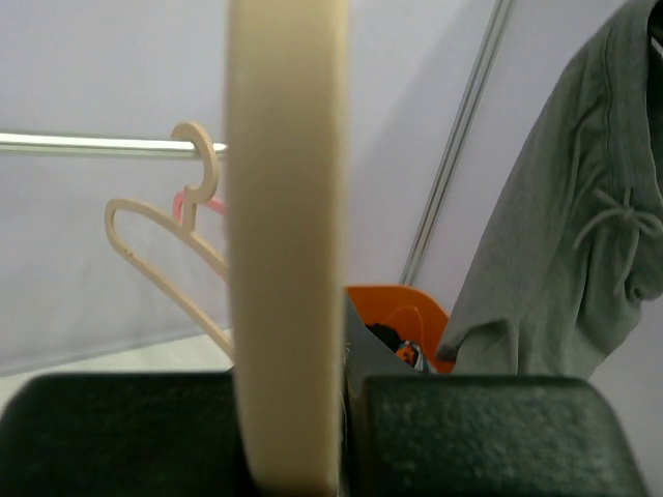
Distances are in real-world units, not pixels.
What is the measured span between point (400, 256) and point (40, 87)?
857 millimetres

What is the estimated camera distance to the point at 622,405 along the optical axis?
2.434 feet

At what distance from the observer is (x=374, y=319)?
872 millimetres

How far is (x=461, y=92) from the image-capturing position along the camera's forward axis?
0.927m

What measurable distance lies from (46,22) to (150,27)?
12.1 cm

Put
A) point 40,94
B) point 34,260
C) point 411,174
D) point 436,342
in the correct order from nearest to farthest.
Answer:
point 40,94 < point 34,260 < point 436,342 < point 411,174

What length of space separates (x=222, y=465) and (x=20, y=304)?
0.794 meters

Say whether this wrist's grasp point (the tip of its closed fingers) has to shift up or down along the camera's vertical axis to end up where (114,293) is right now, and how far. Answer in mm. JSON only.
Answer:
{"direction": "down", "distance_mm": 56}

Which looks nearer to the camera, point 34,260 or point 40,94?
point 40,94

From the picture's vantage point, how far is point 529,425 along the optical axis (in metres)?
0.032

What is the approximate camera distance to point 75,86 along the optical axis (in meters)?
0.542

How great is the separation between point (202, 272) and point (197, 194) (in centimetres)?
44.1

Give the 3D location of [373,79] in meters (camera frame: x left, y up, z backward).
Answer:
(-0.079, 0.339, -0.787)

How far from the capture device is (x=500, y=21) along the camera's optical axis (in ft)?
2.809

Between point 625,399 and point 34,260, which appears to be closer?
point 34,260

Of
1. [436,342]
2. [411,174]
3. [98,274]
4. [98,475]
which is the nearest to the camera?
[98,475]

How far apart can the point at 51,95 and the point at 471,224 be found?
33.70 inches

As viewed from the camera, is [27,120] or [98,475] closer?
[98,475]

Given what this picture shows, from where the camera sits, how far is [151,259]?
28.78 inches

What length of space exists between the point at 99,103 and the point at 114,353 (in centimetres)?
45.8

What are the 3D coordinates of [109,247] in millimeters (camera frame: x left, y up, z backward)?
(379, 7, -679)

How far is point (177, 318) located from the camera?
0.829 m

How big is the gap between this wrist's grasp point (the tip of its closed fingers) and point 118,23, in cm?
58.1

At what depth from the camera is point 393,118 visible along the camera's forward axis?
863 mm

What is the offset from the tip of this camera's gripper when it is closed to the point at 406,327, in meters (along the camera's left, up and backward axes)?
(-0.163, -0.146, -0.736)

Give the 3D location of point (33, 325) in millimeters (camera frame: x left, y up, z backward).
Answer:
(507, -124, -676)

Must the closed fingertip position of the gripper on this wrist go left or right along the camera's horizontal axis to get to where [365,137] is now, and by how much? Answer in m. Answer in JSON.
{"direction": "right", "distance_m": 0.069}
